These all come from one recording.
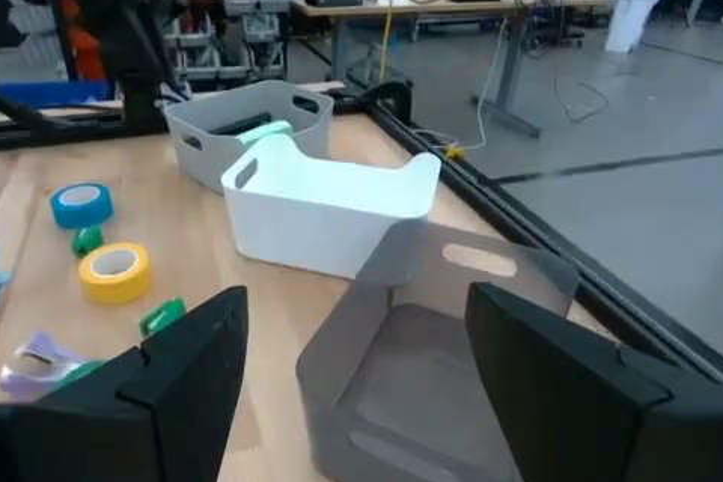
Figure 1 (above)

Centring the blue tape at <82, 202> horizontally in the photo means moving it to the right.
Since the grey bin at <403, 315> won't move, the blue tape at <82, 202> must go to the right in the image to meet it.
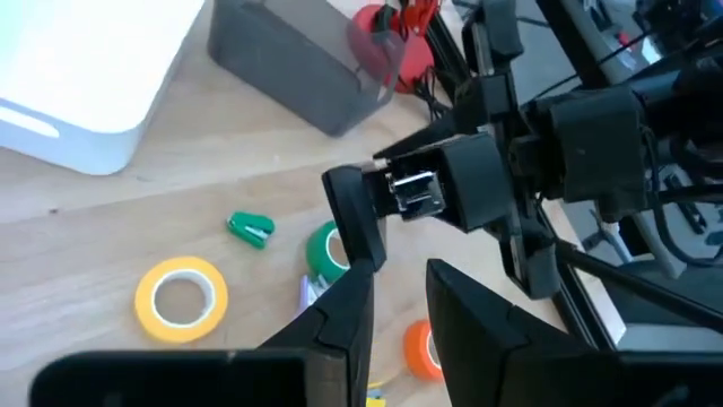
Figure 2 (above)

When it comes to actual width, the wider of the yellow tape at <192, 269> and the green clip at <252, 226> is the yellow tape.
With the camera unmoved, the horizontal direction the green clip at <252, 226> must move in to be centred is right.
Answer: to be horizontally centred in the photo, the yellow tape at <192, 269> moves right.
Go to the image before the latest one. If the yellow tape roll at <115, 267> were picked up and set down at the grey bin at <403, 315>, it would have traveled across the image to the right.
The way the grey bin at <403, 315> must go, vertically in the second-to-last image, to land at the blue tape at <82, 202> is up.
